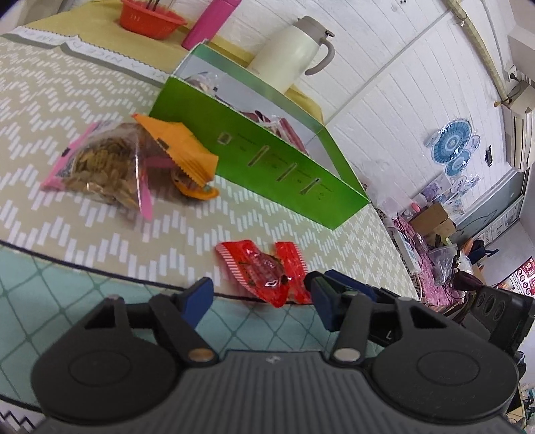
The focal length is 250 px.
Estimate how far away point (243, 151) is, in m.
0.226
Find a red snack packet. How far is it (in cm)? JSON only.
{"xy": [260, 273], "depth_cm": 18.6}
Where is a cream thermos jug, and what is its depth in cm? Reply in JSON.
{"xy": [287, 56], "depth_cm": 52.9}
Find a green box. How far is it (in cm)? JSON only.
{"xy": [326, 192], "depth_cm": 28.4}
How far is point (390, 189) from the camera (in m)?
0.942
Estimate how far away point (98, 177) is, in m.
0.125
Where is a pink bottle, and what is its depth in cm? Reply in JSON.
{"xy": [197, 36], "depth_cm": 45.3}
